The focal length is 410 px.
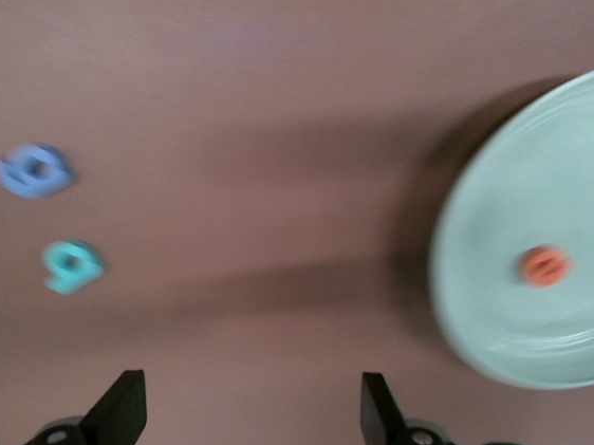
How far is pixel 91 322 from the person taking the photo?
255 millimetres

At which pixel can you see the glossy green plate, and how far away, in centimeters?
(503, 246), 25.2 centimeters

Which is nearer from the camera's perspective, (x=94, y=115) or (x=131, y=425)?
(x=131, y=425)

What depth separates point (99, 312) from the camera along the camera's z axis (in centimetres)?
25.3

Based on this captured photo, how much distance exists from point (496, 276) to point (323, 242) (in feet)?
0.362

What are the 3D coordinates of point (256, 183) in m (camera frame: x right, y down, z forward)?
(-0.024, -0.022, 0.236)

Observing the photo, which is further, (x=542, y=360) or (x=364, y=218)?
(x=542, y=360)

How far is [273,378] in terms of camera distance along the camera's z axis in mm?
279

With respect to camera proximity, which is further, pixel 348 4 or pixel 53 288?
pixel 53 288

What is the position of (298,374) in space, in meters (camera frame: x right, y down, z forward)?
(0.001, 0.105, 0.280)

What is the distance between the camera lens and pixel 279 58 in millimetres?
217

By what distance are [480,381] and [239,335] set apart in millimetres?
176

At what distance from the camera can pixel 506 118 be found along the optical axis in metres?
0.235

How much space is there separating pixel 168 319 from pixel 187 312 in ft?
0.045

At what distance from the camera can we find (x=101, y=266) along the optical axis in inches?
9.59

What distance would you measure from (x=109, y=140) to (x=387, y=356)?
0.731 ft

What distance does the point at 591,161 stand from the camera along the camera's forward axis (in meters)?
0.240

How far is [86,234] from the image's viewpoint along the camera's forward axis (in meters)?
0.237
